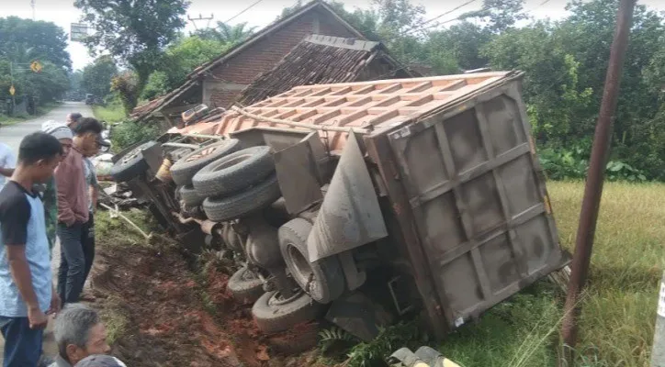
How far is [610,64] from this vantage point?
3.71 meters

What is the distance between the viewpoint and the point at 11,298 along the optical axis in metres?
3.12

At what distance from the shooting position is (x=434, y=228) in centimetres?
475

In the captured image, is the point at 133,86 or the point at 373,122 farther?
the point at 133,86

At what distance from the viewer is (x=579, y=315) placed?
4.43 meters

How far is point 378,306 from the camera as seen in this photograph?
5.14m

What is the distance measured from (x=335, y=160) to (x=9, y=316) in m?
2.83

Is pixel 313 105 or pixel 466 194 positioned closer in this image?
pixel 466 194

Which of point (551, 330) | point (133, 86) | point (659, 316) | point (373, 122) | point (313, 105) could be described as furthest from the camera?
point (133, 86)

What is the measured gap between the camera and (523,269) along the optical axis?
5.23 meters

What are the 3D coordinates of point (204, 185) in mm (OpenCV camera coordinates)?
(-1200, 22, 5387)

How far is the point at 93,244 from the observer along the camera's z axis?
5.22 meters

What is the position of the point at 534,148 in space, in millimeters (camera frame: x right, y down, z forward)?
(1885, -331, 5375)

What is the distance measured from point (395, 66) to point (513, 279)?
1093cm

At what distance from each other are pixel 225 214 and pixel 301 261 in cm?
83

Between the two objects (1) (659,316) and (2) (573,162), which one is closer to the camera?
(1) (659,316)

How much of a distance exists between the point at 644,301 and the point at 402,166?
234 cm

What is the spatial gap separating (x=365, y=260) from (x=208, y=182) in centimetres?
163

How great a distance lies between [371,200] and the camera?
4.43m

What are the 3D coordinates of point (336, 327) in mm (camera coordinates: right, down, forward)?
(38, 1316, 5262)

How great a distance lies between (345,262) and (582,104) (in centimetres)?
1460

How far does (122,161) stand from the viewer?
896cm

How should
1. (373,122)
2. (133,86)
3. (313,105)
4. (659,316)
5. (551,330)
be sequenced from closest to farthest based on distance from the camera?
(659,316)
(551,330)
(373,122)
(313,105)
(133,86)
